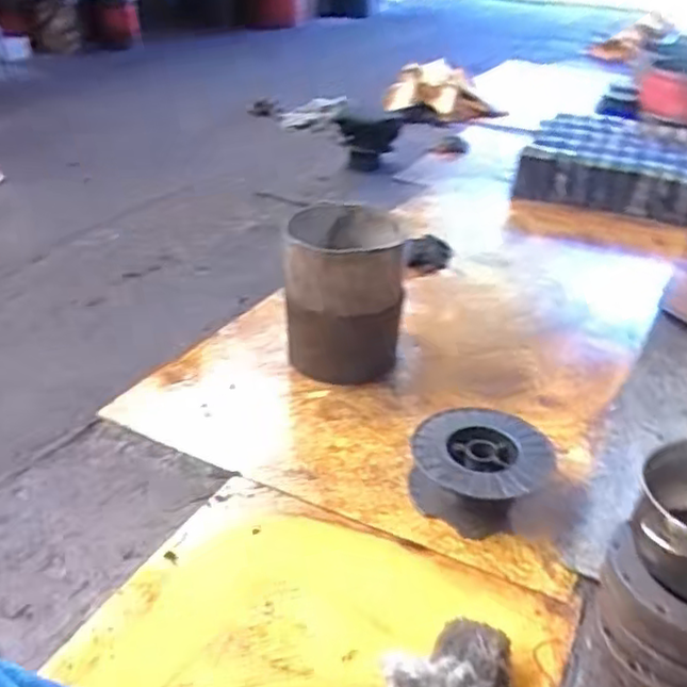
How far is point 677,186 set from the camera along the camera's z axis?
2417 mm

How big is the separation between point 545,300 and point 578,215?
0.77 m

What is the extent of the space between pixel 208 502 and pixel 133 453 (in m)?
0.27

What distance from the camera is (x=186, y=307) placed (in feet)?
7.05

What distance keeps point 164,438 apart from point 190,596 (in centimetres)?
47.0

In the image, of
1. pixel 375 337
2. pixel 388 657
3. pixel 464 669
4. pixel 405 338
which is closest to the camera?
pixel 464 669

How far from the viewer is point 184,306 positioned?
2159mm

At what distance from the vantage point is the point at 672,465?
0.94 meters

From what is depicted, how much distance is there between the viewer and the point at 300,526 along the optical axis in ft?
4.01

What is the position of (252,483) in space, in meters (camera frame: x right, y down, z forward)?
(-0.170, 0.263, 1.322)

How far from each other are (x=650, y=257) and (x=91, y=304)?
5.769 ft

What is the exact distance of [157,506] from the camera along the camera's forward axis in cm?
131.4

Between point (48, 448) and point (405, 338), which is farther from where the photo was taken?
point (405, 338)

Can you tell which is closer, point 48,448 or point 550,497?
point 550,497

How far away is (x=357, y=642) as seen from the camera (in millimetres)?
1016

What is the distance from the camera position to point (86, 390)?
5.694 feet

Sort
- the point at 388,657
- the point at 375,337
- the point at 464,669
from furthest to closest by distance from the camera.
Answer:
the point at 375,337
the point at 388,657
the point at 464,669

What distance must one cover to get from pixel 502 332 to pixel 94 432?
0.99 metres

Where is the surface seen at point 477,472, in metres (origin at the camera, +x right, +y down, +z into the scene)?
(0.229, 0.221, 1.196)

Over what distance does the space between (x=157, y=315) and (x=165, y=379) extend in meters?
0.51

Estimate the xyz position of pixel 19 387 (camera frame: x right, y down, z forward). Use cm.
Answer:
(-80.0, 11.0, 176.1)

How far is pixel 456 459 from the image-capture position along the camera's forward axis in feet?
4.05
